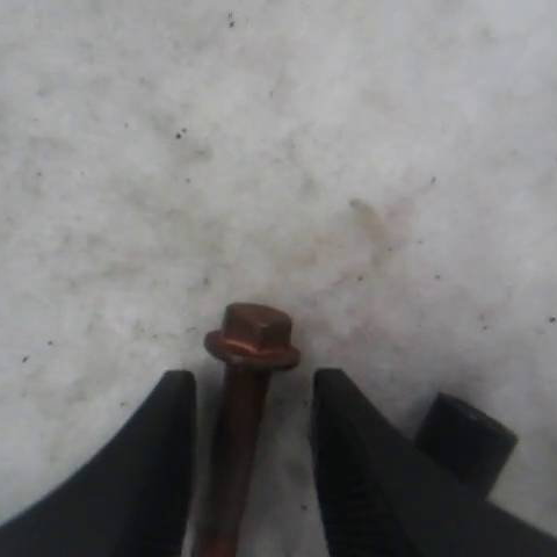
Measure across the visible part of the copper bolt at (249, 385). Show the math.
True span ~ 4.6 cm
Opposite edges: (243, 515), (254, 304)
Apparent span = sqrt((254 - 243)**2 + (515 - 304)**2) = 211 px
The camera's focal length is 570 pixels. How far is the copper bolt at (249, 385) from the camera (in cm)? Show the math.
Distance = focal length * true span / apparent span = 570 * 4.6 / 211 = 12.4 cm
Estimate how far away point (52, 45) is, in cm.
12.3
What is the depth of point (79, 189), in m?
0.125
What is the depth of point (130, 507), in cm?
7.0
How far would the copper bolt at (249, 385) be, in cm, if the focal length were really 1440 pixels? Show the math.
Distance = focal length * true span / apparent span = 1440 * 4.6 / 211 = 31.4 cm
